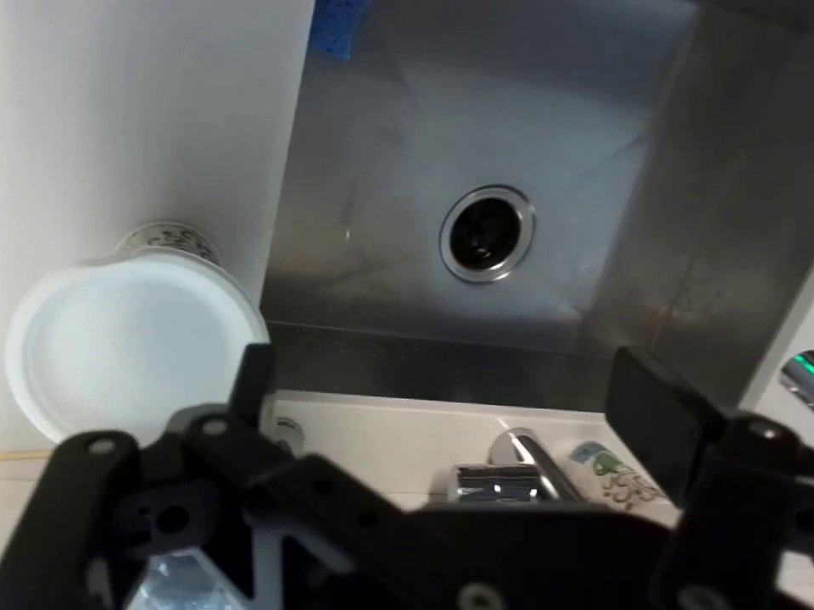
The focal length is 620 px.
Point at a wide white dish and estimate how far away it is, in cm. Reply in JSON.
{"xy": [133, 339], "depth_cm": 37.5}
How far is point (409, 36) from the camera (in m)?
0.609
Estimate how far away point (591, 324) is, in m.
0.824
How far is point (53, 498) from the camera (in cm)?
9.5
